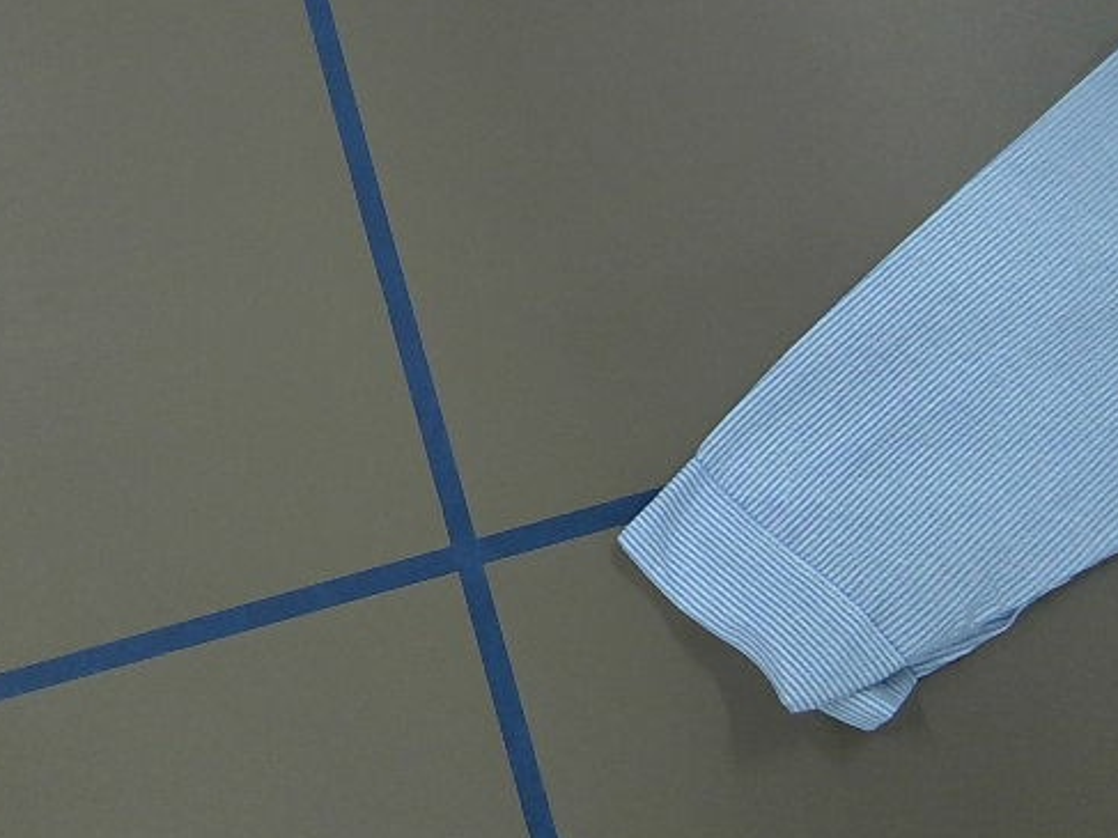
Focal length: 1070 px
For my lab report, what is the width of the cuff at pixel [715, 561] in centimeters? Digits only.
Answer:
4.1
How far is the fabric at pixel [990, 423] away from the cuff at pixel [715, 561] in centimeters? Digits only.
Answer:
11.9
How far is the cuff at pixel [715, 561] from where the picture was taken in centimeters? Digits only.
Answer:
39.7
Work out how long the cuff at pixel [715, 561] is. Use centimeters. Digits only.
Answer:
9.6
